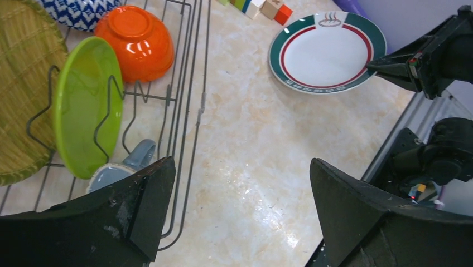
The woven plate near (33, 48) within 500 millimeters of the fingers' ends?

Yes

Should you shift left or right to be lined up with the patterned bowl near (77, 13)?

left

Fingertips to the glossy lime green plate near (81, 97), what's the distance? Answer in mm. Digits only.

171

lateral offset of the orange bowl near (133, 30) from the gripper fingers? Answer in mm. Digits only. Positive means right.

-135

